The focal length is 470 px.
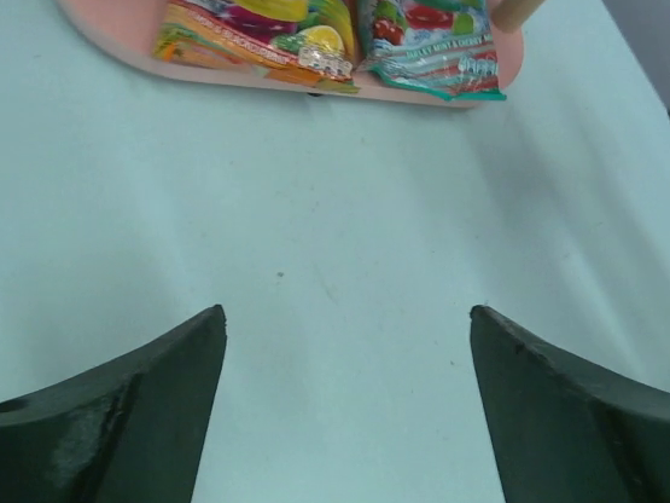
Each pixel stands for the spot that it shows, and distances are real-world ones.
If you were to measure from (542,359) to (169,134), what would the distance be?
0.975ft

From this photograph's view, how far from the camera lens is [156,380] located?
99 mm

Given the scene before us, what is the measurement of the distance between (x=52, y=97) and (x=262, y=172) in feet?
0.461

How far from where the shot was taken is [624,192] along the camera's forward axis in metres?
0.473

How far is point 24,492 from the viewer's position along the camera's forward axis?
0.202 ft

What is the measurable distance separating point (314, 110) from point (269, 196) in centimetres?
8.5

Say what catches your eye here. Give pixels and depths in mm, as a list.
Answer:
- orange-red bag (257,22): 308 mm
- teal bag (426,27): 361 mm

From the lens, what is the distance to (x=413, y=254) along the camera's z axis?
366 mm

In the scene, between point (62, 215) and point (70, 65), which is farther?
point (70, 65)

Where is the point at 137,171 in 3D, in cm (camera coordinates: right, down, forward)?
(-13.0, -5.3, 31.2)

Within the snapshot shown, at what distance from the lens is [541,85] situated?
477 mm

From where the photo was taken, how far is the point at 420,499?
313 millimetres

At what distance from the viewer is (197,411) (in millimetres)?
125

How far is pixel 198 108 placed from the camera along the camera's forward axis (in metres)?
0.340

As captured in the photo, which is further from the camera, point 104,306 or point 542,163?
point 542,163

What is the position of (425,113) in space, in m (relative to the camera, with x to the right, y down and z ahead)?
(0.078, -0.122, 0.411)

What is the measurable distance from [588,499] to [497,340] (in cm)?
5.0
